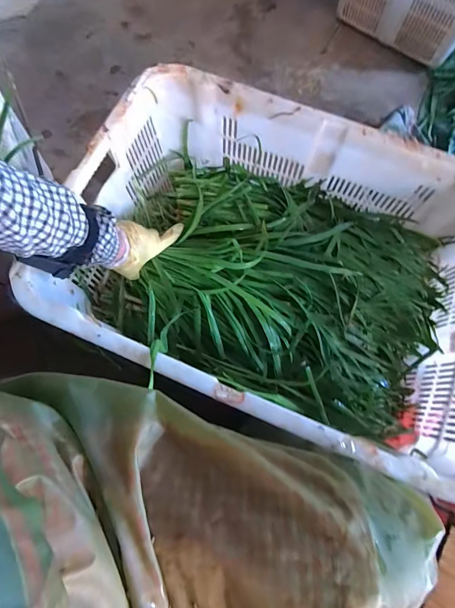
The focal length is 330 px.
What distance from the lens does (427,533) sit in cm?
26.9

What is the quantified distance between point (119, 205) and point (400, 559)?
0.64 m

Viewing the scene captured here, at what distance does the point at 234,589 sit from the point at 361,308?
1.547 ft

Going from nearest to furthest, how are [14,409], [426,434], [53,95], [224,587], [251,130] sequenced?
[224,587]
[14,409]
[426,434]
[251,130]
[53,95]

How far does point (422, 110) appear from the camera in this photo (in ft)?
3.24

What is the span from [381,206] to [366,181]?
0.221ft

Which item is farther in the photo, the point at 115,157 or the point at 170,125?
the point at 170,125

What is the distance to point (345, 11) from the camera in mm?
1065

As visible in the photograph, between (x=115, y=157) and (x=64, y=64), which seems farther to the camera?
(x=64, y=64)

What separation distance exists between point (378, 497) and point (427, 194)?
498mm

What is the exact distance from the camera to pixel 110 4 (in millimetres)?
1107

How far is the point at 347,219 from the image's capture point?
0.64 meters

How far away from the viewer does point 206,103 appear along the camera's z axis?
576 mm

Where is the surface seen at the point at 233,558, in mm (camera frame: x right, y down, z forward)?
(5, 204, 265)

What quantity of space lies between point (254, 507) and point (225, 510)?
0.083ft

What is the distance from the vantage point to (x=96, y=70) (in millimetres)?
1027

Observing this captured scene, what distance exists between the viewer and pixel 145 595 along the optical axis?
0.28 metres

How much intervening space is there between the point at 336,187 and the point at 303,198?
66 millimetres

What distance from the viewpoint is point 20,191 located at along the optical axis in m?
0.32

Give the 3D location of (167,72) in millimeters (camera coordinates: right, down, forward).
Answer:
(-101, -393, 547)

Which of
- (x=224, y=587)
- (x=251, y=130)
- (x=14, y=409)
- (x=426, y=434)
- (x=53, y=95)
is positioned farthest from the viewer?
(x=53, y=95)

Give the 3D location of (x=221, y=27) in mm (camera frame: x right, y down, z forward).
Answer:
(-19, -913, 1065)

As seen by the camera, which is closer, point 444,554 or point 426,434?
point 444,554
